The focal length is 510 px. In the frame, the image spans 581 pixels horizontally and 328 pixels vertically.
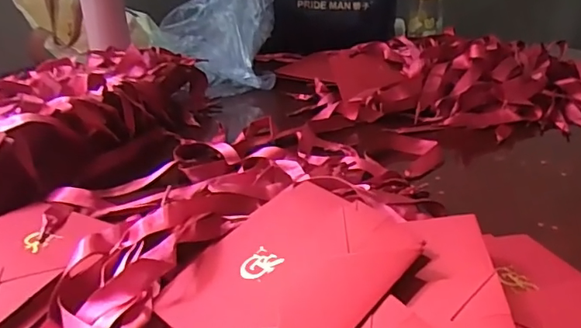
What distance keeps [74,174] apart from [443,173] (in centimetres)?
42.2

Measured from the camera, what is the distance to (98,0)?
0.852 meters

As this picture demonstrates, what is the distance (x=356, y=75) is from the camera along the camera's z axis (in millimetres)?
848

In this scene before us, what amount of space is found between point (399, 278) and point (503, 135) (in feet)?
1.409

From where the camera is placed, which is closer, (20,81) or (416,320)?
(416,320)

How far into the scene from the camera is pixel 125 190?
1.868 feet

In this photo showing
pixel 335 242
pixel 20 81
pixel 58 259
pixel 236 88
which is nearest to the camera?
pixel 335 242

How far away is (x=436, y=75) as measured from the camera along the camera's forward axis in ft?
2.473

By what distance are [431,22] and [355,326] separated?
90.3cm

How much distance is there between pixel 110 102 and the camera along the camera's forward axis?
2.043 ft

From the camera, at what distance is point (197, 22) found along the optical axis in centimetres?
92.3

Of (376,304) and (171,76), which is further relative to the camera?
(171,76)

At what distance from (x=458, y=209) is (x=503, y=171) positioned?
0.108m

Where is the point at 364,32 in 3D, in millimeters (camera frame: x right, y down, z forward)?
(157, -280, 1085)

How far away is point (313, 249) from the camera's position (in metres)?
0.354

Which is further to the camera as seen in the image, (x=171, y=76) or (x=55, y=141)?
(x=171, y=76)

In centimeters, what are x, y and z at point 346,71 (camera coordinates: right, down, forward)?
(9.5, -15.7, 86.2)

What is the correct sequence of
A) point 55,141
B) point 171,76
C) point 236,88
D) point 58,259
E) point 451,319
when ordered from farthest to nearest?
point 236,88 → point 171,76 → point 55,141 → point 58,259 → point 451,319

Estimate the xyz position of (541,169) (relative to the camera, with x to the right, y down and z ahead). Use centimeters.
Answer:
(29.9, 0.6, 59.8)

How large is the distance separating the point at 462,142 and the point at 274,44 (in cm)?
55.2

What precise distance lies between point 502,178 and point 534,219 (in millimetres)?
84

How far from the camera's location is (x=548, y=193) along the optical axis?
544 mm

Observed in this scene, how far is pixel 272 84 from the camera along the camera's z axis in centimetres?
88.5
